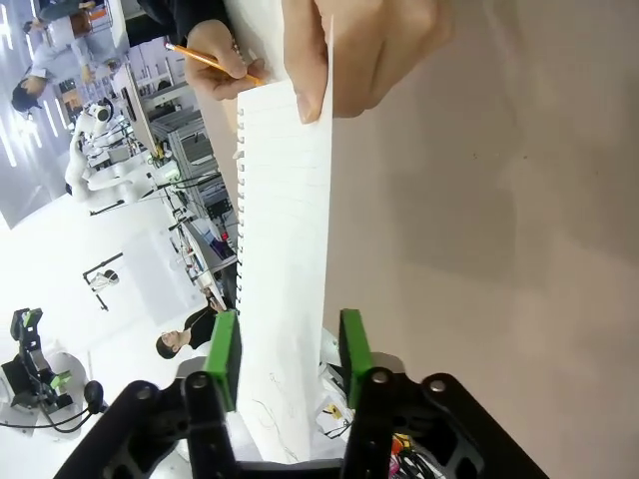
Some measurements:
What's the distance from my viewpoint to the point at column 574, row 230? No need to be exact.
0.17m or so.
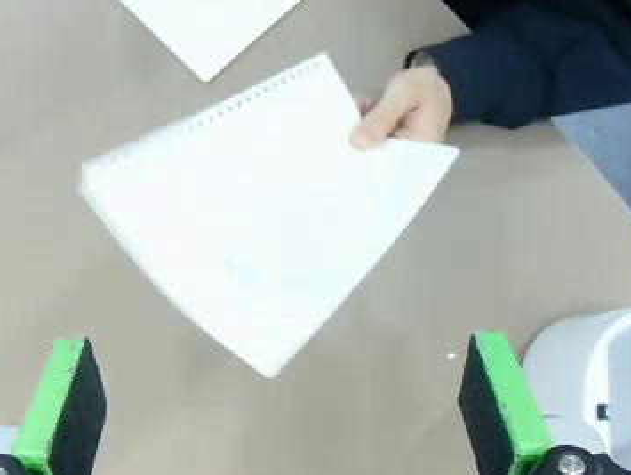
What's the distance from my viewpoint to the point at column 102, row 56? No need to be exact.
0.55m or so.
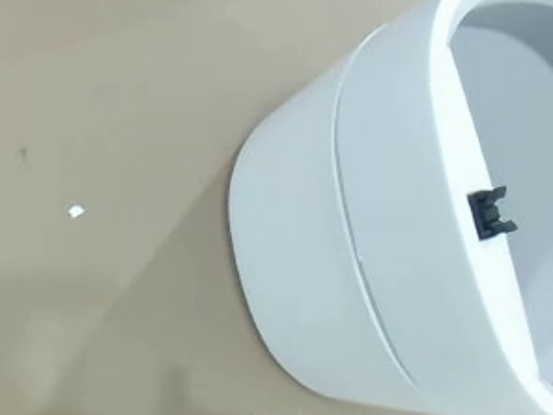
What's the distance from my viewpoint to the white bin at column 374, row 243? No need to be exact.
0.18m or so.
